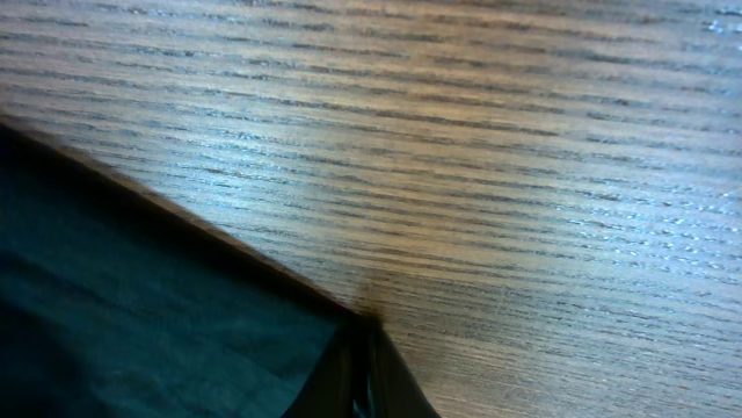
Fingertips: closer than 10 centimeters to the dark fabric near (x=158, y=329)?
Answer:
yes
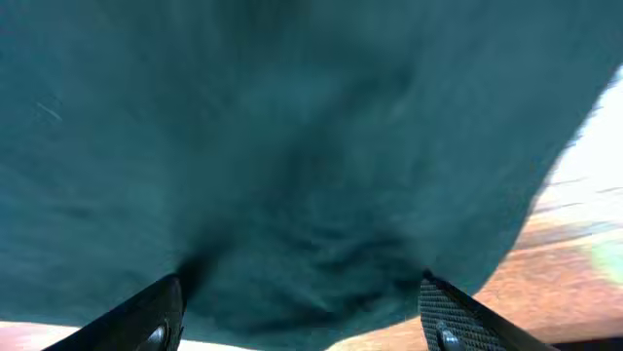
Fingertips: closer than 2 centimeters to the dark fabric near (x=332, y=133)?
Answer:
no
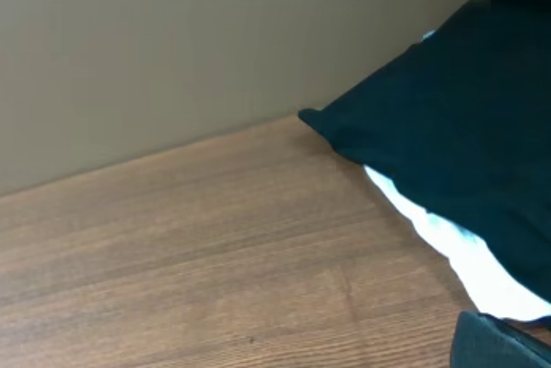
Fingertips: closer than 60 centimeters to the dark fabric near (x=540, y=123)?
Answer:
yes
